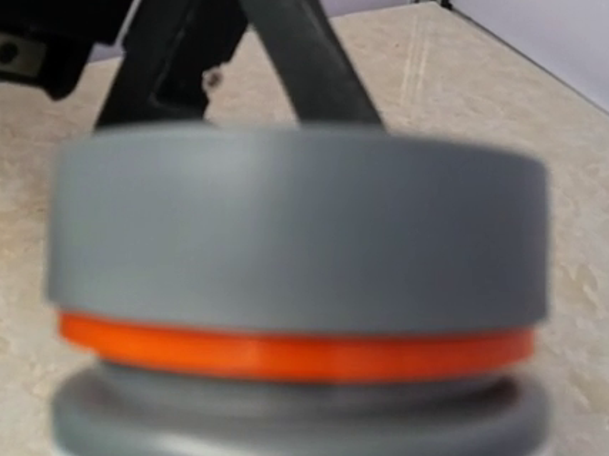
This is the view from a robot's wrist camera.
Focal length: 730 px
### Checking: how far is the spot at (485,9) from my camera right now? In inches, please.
33.7 in

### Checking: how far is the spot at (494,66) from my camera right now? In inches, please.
29.4 in

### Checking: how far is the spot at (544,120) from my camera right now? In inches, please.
26.3 in

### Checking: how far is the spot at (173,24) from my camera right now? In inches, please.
5.9 in

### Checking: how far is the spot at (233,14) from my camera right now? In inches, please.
6.1 in

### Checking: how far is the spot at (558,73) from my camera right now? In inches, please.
30.7 in

